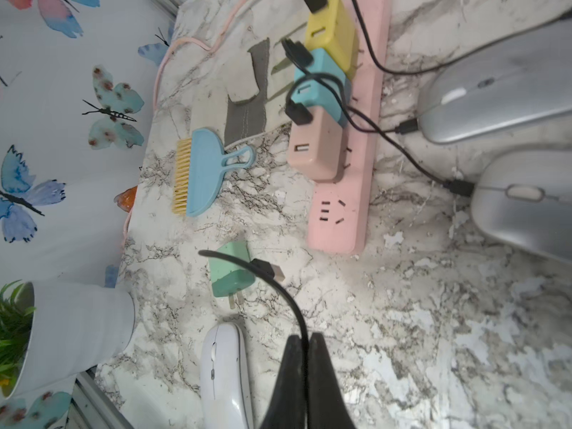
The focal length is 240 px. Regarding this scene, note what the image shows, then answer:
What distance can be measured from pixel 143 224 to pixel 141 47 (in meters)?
0.370

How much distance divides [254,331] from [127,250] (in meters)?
0.324

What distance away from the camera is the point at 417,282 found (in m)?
0.173

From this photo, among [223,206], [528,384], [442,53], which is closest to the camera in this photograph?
[528,384]

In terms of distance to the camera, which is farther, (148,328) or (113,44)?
(113,44)

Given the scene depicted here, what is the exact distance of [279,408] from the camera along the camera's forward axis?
0.206ft

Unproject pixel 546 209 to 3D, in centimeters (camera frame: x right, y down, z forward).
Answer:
(16.0, -0.3, 13.8)

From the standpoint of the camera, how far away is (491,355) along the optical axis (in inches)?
5.61

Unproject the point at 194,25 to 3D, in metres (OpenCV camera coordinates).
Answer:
(-0.174, -0.338, 0.469)

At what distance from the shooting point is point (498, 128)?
5.83 inches

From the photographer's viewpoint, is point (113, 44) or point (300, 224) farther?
point (113, 44)

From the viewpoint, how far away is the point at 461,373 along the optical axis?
14.9 centimetres

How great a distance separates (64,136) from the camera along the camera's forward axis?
0.449 m

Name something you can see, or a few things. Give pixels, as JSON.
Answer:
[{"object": "slack black cable", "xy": [299, 315]}]

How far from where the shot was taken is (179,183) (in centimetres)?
37.1

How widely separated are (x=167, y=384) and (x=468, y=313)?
349 mm

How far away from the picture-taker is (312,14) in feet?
0.593

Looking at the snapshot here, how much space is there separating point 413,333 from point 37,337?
0.399 meters
